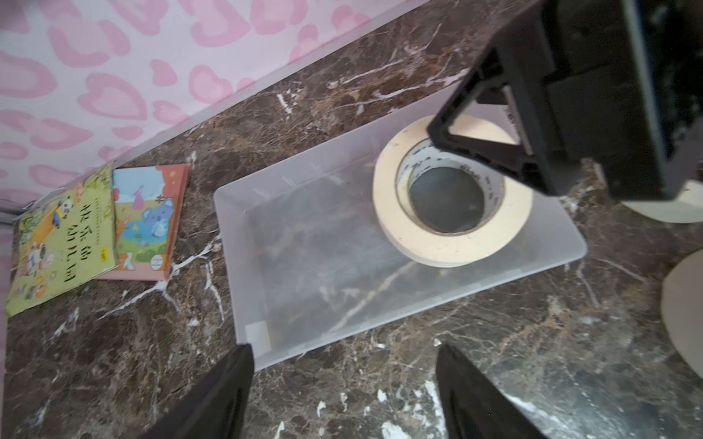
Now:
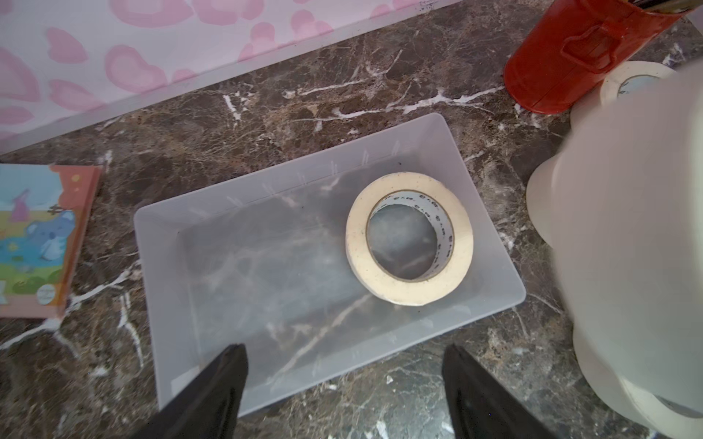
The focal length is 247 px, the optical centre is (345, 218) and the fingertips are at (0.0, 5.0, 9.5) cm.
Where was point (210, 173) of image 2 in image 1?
[269, 161]
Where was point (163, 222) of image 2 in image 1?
[234, 201]
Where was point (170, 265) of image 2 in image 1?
[241, 238]
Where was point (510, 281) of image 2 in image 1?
[569, 237]
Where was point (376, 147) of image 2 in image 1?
[414, 118]
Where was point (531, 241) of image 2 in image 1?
[600, 202]
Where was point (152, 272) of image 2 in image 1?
[230, 243]
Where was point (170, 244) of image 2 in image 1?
[240, 221]
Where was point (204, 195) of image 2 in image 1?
[263, 176]
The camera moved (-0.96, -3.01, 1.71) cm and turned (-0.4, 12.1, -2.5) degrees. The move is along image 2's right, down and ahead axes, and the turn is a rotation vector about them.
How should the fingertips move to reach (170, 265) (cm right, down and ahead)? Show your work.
Same point in image 1: (241, 238)
Lens distortion: small
Corrected for the turn = (241, 238) rotated by (0.4, -12.1, 2.5) degrees = (172, 232)
Parallax in y = 232 - 265 = -33 px
Pixels from centre = 232 - 218 = 14 px
Depth = (focal length * move down - pixels from centre * move ahead) / parallax = (247 * (-3.01) - 14 * 1.71) / (-33) = (-743.47 - 23.94) / (-33) = -767.41 / (-33) = 23.3 cm
Right of the camera: about -16.5 cm
Down from the camera: about 4.1 cm
From the fingertips = (right, down, depth) - fingertips = (-16.5, 4.1, 23.3) - (0.0, 5.0, 9.5) = (-16.5, -0.9, 13.8) cm
Would closing now pinch that exact spot? no
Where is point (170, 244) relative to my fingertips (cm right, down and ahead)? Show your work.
Same point in image 1: (240, 221)
Lens distortion: small
Corrected for the turn = (240, 221) rotated by (0.4, -12.1, 2.5) degrees = (171, 213)
Parallax in y = 213 - 244 = -31 px
Pixels from centre = 213 - 218 = -5 px
Depth = (focal length * move down - pixels from centre * move ahead) / parallax = (247 * (-3.01) - (-5) * 1.71) / (-31) = (-743.47 - (-8.55)) / (-31) = -734.92 / (-31) = 23.7 cm
Right of the camera = (x - centre x) * depth / focal length = (170 - 345) * 23.7 / 247 = -16.8 cm
Down from the camera = (y - centre y) * depth / focal length = (244 - 218) * 23.7 / 247 = 2.5 cm
From the fingertips = (right, down, depth) - fingertips = (-16.8, 2.5, 23.7) - (0.0, 5.0, 9.5) = (-16.8, -2.5, 14.2) cm
Would closing now pinch that exact spot? no
